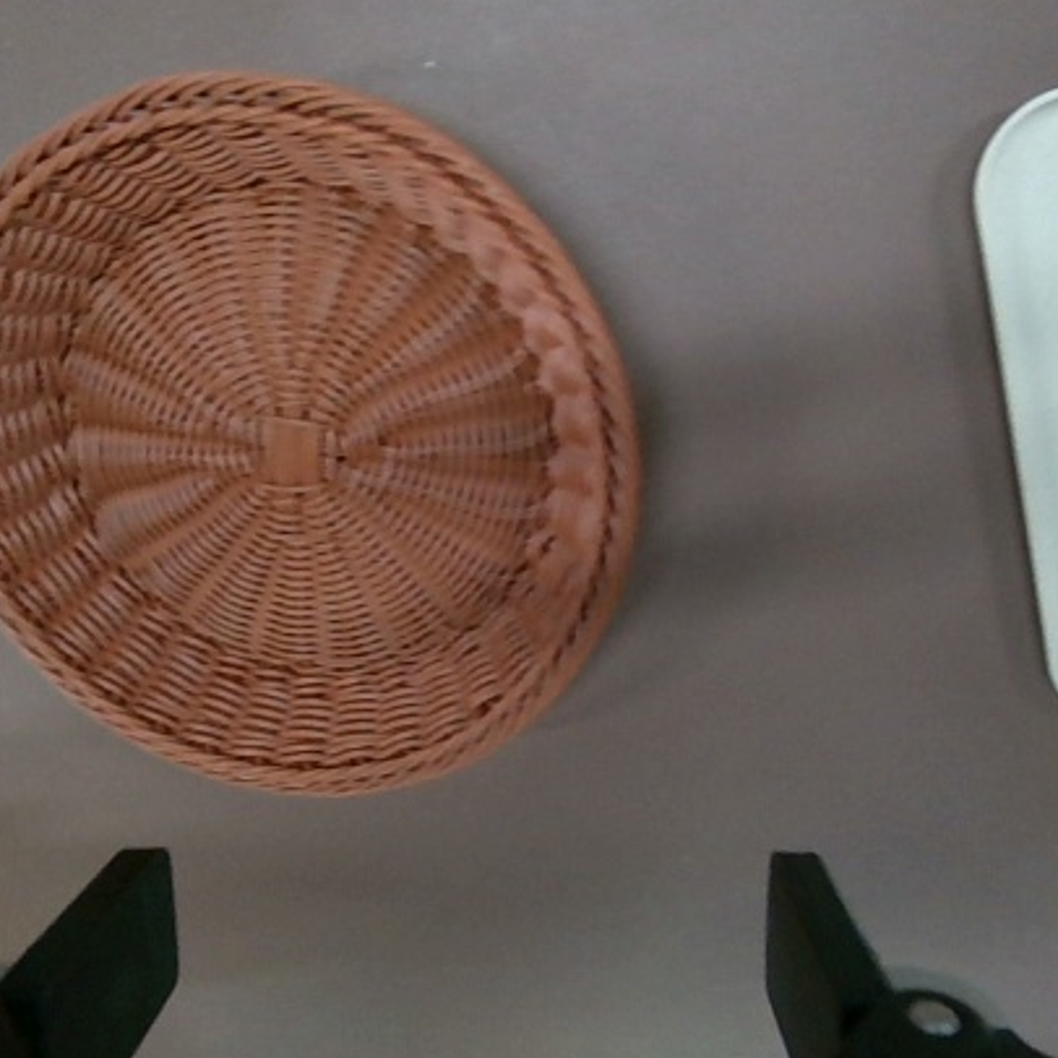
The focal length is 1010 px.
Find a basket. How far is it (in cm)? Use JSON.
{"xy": [282, 433], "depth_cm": 43.7}
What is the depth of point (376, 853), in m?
0.522
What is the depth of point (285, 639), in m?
0.471
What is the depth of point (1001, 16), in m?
0.367
